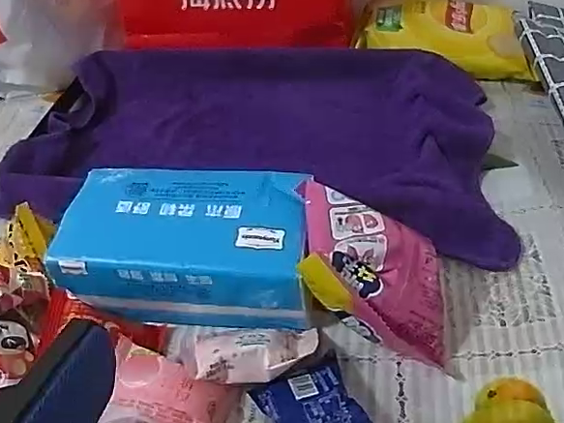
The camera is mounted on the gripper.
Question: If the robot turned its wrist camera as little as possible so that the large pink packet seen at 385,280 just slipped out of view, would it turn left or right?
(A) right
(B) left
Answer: (B) left

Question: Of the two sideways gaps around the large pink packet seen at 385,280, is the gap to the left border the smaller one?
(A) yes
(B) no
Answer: (B) no

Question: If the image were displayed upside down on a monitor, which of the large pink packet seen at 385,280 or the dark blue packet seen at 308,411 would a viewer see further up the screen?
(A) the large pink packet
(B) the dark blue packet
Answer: (B) the dark blue packet

